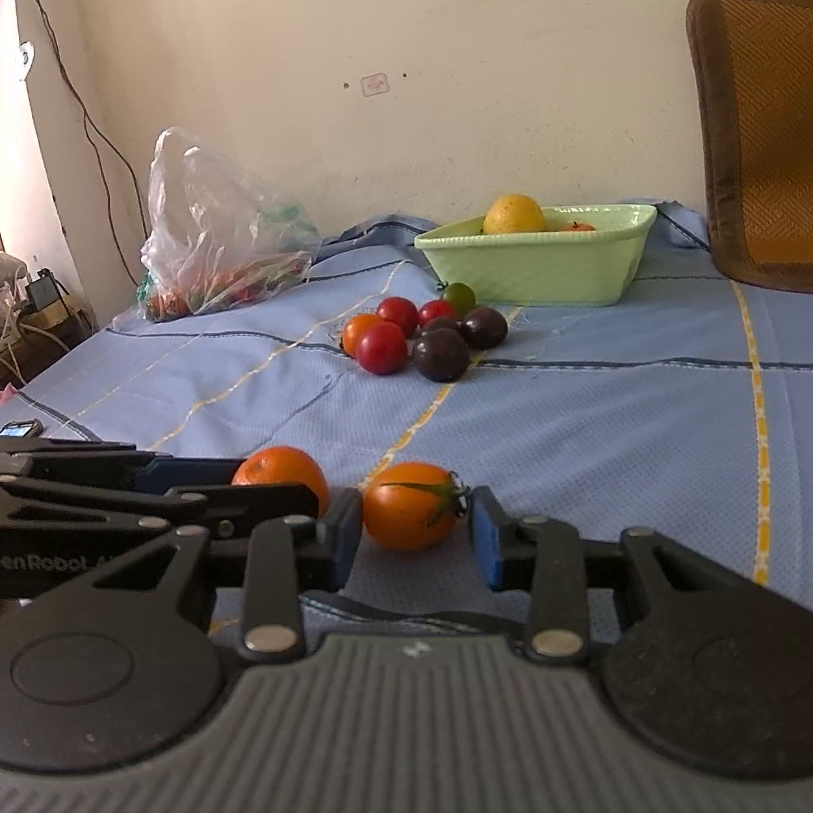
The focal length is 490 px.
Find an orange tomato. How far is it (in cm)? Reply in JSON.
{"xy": [409, 505], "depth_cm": 13.4}
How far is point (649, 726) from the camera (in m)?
0.037
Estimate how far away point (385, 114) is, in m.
0.501
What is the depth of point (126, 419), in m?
0.323
